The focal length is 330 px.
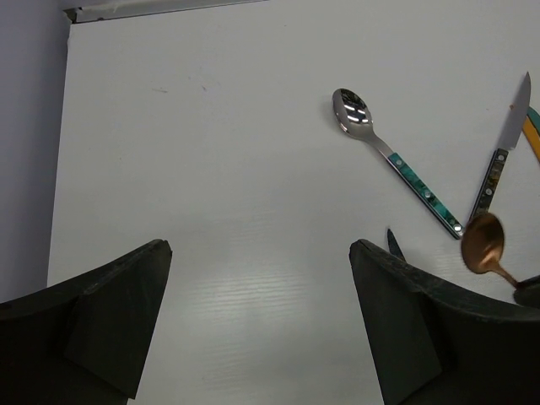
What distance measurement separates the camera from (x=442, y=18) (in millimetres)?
437

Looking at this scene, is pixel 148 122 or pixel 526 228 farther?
pixel 148 122

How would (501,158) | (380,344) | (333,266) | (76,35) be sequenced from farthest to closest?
1. (76,35)
2. (501,158)
3. (333,266)
4. (380,344)

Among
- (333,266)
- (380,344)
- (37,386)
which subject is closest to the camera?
(37,386)

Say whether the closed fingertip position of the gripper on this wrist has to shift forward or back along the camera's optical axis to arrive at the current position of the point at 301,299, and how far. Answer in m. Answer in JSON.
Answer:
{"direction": "forward", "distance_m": 0.182}

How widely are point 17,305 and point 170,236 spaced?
286 mm

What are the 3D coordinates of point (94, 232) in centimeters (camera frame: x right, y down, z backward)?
(-19.7, 2.8, -36.2)

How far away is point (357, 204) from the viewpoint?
1.182 feet

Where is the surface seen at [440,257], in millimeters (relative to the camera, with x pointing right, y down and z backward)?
(173, 52, -338)

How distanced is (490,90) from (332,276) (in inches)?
11.87

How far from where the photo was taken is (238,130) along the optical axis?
39.6 cm

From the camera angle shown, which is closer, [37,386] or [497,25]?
[37,386]

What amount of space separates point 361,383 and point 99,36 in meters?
0.534

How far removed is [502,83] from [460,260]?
23.3cm

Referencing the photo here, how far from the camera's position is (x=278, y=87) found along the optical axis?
1.354 feet

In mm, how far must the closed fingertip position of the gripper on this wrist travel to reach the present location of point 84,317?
79

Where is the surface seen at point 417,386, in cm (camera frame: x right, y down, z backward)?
(3.7, 4.6, -8.4)

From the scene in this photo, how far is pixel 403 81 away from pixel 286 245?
253 millimetres

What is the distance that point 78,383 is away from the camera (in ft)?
0.265

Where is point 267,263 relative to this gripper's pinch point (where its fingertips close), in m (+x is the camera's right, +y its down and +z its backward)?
(0.001, 0.042, -0.194)

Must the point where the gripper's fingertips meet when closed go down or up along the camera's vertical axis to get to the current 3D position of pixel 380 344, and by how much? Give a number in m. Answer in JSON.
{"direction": "down", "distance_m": 0.030}

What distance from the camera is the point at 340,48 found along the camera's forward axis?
42.8 cm

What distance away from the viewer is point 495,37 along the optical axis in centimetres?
42.3

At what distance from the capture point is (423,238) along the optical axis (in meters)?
0.346

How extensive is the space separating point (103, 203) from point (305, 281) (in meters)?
0.241

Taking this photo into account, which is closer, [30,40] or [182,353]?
[182,353]

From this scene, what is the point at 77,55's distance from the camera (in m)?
0.442
